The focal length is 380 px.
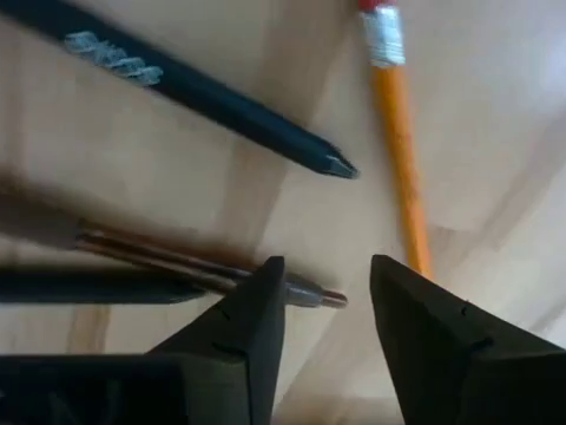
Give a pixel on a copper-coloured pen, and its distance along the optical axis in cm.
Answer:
(179, 266), 12.6 cm

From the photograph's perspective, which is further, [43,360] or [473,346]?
[473,346]

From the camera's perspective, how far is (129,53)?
3.48 inches

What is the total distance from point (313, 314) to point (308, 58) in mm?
102

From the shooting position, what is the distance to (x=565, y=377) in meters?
0.04

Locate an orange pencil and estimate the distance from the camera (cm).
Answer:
[399,141], 11.7 cm

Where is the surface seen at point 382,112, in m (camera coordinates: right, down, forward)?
(0.029, -0.029, 0.112)

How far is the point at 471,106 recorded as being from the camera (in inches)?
4.57

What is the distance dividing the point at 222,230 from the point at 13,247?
0.200 ft

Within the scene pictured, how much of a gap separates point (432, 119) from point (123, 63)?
3.42 inches

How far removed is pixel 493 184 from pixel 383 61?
6.7cm

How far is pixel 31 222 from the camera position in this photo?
0.359 feet

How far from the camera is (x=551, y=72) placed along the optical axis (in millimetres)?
114

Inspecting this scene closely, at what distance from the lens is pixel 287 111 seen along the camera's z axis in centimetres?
10.8

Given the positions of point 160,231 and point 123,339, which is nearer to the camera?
point 160,231

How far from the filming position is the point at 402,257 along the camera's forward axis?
0.15m

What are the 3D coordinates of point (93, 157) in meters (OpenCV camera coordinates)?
(-0.051, -0.015, 0.106)

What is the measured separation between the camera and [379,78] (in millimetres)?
105

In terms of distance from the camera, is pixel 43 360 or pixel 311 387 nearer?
pixel 43 360
